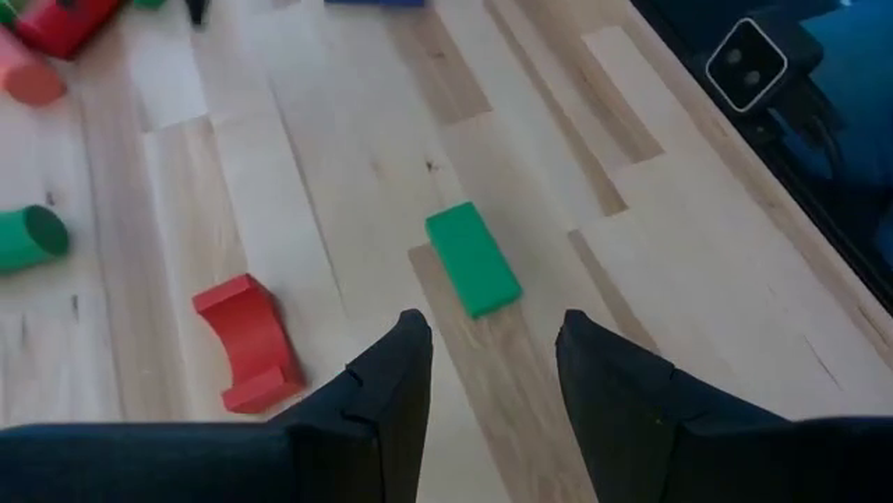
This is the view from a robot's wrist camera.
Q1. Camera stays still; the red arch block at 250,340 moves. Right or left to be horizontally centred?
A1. right

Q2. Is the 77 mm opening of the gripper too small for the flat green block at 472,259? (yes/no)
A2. no

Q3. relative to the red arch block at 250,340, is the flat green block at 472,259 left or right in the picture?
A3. right

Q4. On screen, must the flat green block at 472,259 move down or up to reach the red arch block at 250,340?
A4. down

